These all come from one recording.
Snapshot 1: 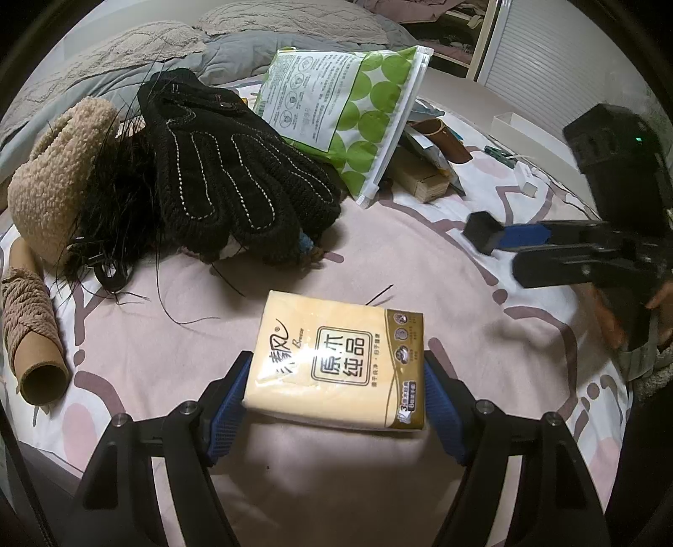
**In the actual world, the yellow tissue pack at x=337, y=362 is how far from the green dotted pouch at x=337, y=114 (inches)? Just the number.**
6.8

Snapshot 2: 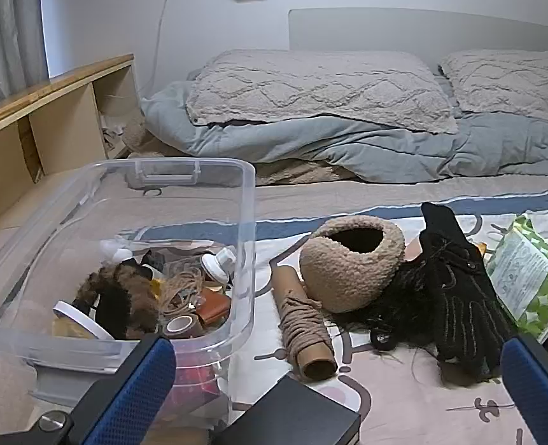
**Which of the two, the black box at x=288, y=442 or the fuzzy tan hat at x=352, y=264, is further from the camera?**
fuzzy tan hat

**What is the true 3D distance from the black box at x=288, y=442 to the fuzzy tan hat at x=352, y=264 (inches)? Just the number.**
9.4

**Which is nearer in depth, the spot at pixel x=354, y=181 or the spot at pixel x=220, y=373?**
spot at pixel x=220, y=373

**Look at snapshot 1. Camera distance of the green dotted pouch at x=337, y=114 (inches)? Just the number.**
6.4

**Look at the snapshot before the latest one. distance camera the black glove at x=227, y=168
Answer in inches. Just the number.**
4.9

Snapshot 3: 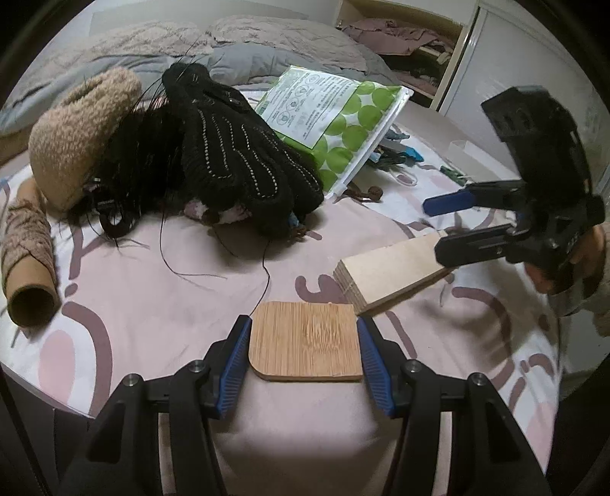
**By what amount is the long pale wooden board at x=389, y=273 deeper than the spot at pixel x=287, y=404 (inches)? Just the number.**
2.0

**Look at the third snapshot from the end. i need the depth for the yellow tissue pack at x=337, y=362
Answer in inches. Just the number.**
3.8

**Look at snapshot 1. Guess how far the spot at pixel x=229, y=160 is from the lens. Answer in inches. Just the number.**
5.1

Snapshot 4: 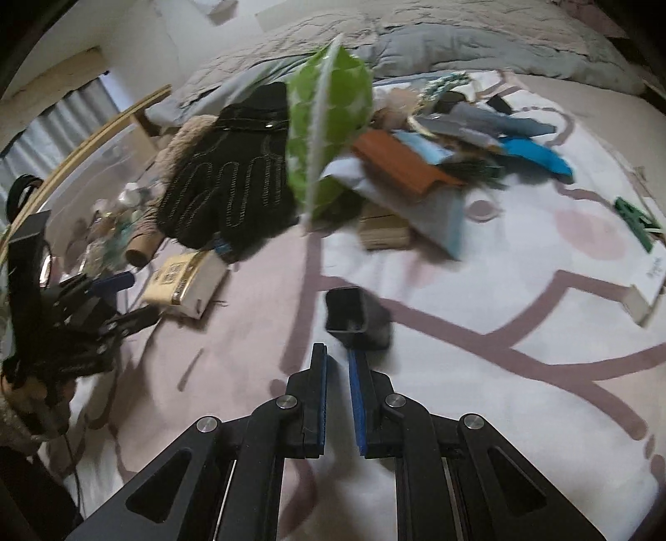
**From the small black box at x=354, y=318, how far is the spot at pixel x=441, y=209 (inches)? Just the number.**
3.5

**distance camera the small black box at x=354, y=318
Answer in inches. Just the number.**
4.5

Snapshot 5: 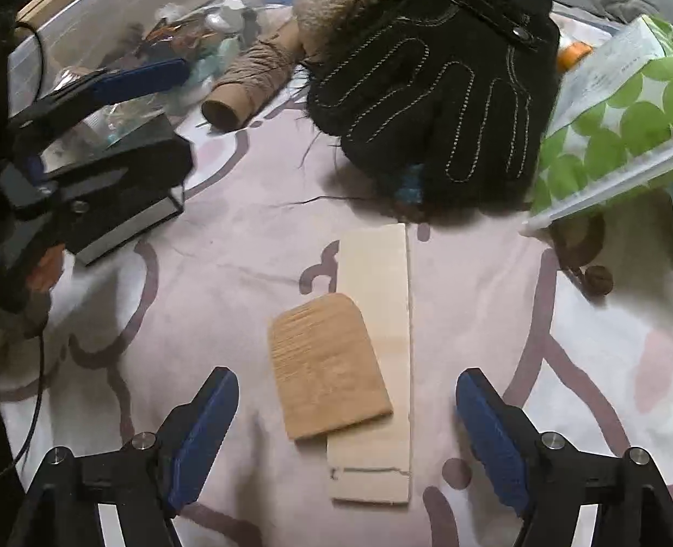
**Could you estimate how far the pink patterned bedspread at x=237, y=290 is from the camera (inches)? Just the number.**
7.2

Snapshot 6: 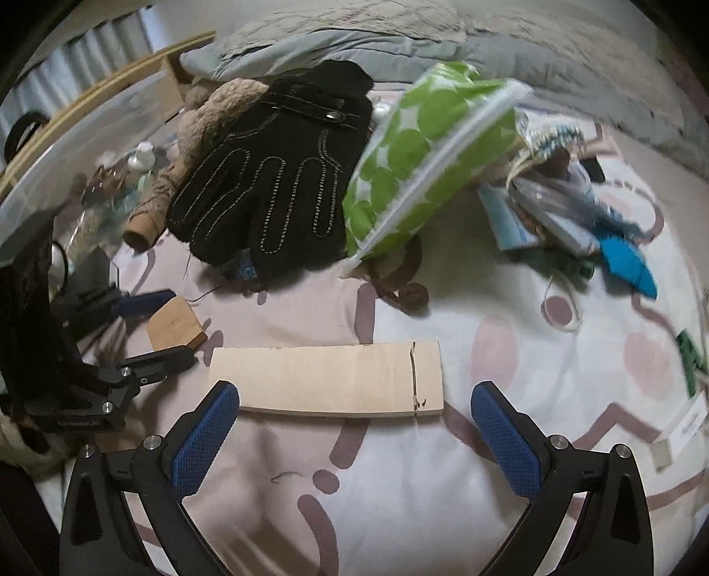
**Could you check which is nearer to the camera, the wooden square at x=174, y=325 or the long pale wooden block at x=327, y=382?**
long pale wooden block

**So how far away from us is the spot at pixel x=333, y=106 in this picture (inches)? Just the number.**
8.1

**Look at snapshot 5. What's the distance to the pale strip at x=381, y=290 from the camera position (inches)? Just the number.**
6.0

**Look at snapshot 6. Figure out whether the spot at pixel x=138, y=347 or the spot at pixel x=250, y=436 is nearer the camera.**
spot at pixel x=250, y=436

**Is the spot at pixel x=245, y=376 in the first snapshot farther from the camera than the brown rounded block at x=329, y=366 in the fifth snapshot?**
nope

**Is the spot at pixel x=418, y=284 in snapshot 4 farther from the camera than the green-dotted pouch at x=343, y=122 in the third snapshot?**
nope

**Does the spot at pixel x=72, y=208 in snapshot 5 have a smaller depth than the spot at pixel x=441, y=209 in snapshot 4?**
yep

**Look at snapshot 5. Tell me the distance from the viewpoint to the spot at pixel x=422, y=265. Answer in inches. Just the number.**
6.5

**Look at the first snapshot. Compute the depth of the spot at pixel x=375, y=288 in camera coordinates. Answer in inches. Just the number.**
5.9

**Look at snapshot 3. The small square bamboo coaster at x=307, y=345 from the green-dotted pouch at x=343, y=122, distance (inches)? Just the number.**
7.5

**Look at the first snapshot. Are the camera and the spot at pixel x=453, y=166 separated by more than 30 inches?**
nope

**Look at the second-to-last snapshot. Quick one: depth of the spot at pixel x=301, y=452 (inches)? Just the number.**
5.2

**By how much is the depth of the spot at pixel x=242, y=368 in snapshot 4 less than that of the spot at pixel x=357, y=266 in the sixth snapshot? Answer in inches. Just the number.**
1.5

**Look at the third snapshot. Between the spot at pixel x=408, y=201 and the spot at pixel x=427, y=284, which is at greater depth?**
spot at pixel x=408, y=201

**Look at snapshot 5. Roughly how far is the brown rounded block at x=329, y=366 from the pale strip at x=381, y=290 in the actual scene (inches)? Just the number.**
1.7

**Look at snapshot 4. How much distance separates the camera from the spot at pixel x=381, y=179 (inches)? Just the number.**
5.3

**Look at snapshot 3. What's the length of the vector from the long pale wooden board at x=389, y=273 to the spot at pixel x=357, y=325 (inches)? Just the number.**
1.8

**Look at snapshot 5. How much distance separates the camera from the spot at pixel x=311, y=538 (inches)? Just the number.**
4.3

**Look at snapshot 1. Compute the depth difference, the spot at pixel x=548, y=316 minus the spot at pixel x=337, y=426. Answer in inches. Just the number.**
2.2

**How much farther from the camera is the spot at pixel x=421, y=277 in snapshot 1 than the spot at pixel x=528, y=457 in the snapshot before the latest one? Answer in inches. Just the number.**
3.6

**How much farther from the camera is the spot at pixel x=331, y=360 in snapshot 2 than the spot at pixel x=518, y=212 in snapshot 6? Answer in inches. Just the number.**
10.7

